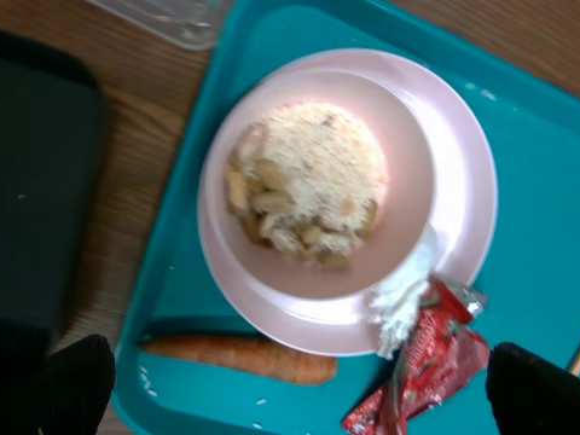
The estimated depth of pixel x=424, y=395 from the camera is 25.2 cm.
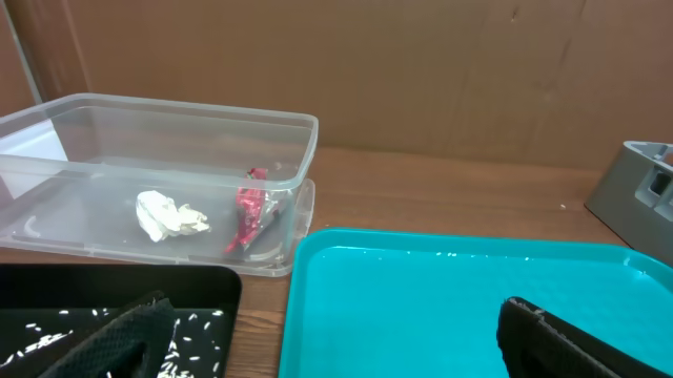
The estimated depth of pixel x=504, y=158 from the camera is 63.4 cm.
